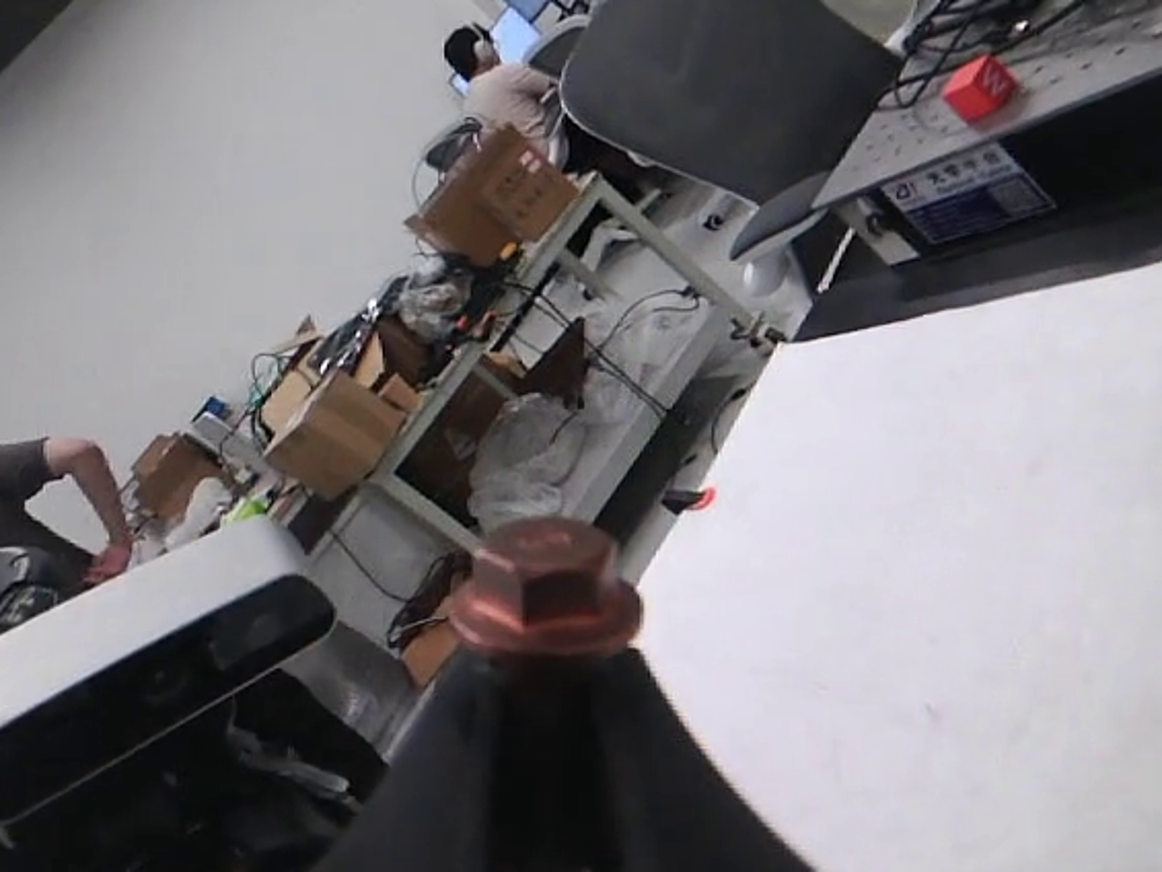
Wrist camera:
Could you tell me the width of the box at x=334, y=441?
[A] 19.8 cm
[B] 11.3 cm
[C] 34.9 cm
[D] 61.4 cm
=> A
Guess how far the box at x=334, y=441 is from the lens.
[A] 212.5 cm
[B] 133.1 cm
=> A
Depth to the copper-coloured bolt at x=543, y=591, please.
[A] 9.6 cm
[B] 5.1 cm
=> A
